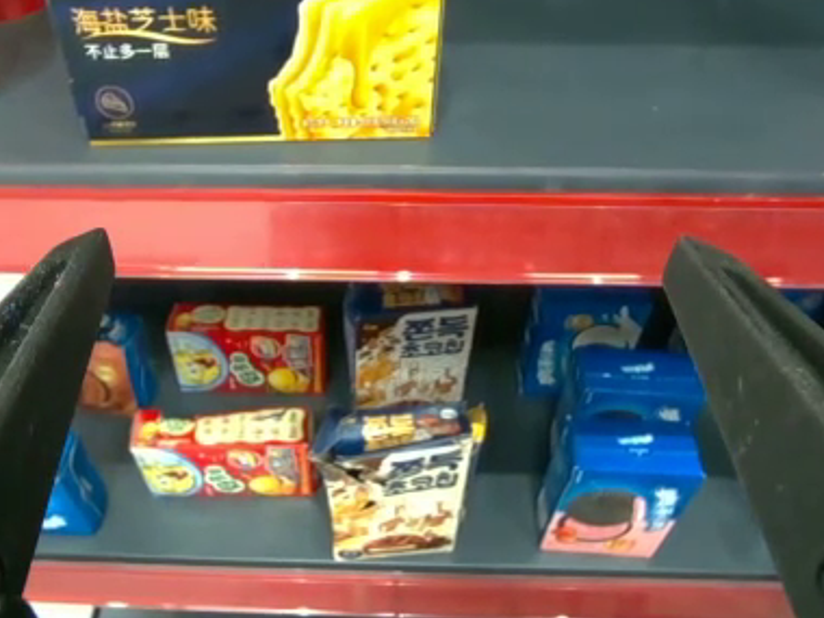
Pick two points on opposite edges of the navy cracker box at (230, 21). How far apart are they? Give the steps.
Actual size ≈ 15.7 cm
Edge pixels: (53, 21), (441, 21)
Size in the image = 441 − 53 = 388 px
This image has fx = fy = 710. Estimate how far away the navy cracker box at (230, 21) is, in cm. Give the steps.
Depth = focal length × actual size / size in the image = 710 × 15.7 / 388 = 28.7 cm
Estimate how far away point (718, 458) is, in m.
0.663
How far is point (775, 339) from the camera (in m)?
0.099
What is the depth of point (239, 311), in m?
0.674
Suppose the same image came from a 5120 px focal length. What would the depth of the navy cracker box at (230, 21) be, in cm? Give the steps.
Depth = focal length × actual size / size in the image = 5120 × 15.7 / 388 = 207.2 cm
